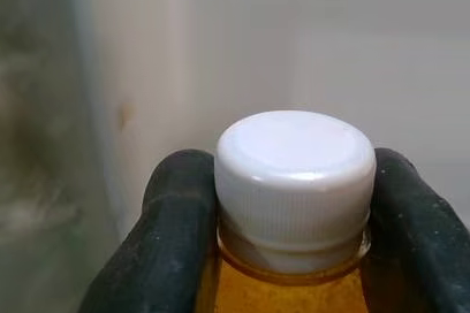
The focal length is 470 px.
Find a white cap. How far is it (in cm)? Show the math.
Position in the image: (294, 168)
Edges: (215, 182), (373, 182)
Size in pixels = 373 - 215 = 158 px
Actual size ≈ 2.6 cm
Depth = focal length · actual size / size in pixels = 470 · 2.6 / 158 = 7.7 cm
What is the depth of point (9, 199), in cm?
48.5
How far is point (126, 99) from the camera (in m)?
0.281
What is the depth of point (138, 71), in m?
0.283
